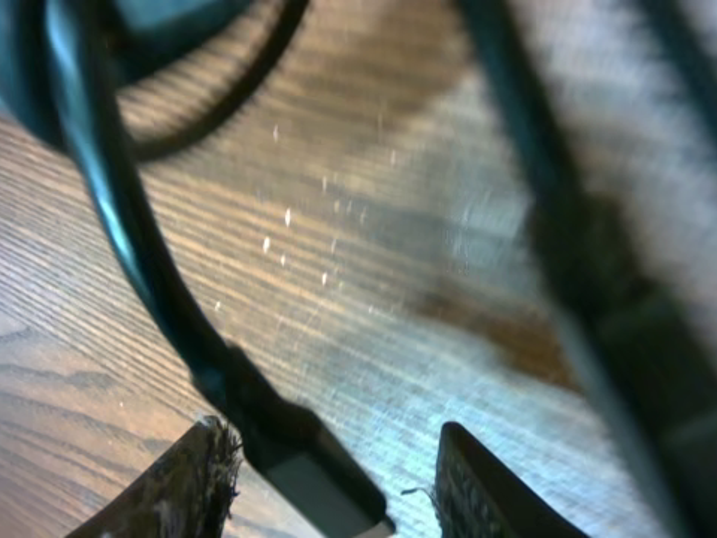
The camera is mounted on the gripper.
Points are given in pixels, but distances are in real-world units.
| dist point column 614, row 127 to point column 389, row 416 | 8.7 cm |
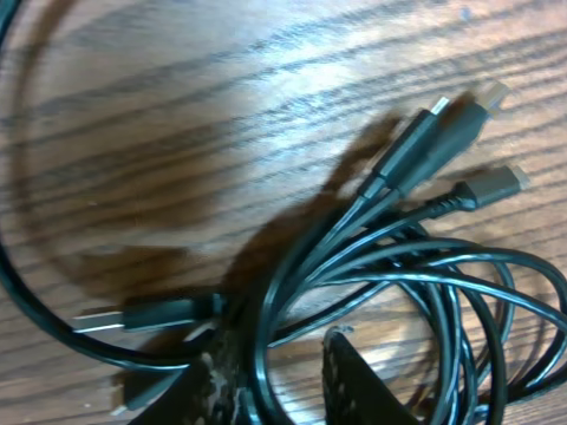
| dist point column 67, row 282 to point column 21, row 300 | 1.4 cm |
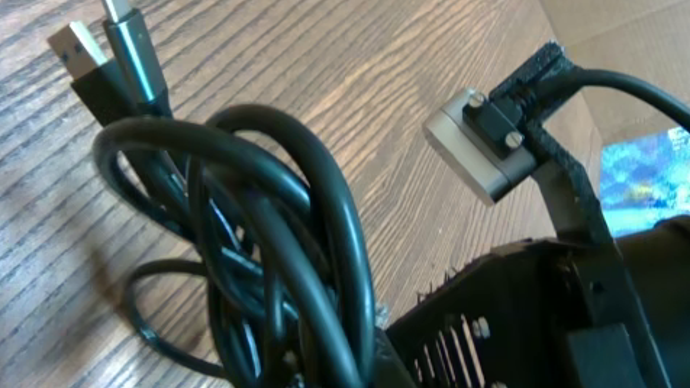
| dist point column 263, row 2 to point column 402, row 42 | 15.5 cm |
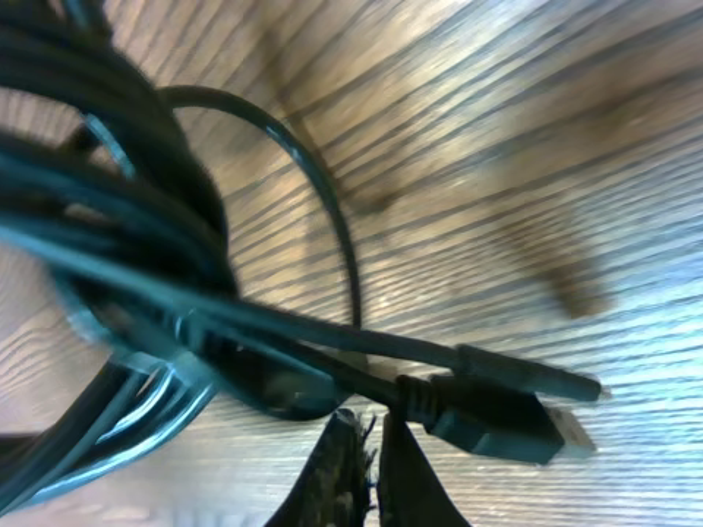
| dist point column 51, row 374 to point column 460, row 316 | 32.7 cm |
